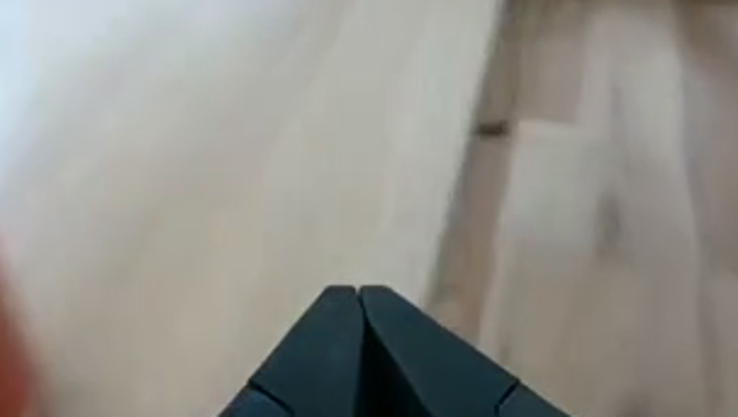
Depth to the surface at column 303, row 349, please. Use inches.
3.3 inches
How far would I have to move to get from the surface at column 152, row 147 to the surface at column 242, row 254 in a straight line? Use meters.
0.051 meters
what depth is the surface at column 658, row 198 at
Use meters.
0.413 meters
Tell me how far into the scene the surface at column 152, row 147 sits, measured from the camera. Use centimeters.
20.8 centimeters
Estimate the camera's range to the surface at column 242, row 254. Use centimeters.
17.7 centimeters
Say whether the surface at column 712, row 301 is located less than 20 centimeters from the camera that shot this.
No
